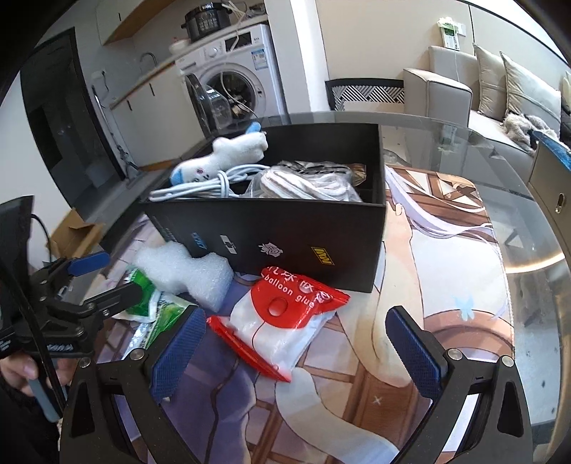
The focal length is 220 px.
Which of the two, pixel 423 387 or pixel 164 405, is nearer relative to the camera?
pixel 423 387

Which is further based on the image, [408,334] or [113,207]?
[113,207]

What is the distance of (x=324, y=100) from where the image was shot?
1131mm

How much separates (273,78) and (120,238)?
100.7cm

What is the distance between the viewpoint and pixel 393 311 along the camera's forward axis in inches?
4.00

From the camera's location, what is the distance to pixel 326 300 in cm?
12.1

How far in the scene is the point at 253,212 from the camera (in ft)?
0.373

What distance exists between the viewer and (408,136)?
0.378m

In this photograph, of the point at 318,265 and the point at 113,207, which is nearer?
the point at 318,265

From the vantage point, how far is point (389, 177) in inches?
8.79

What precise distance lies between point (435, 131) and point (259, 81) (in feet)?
2.918

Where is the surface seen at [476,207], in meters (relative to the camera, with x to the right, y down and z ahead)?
(0.192, -0.043, 0.173)

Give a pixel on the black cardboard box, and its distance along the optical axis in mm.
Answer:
(286, 232), 118 mm

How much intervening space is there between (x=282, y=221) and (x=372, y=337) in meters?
0.087

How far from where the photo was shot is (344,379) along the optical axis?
10.7 cm

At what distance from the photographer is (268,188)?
0.370 feet

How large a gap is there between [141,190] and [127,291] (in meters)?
1.916

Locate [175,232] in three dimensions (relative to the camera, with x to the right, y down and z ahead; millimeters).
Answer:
(-97, -12, 158)
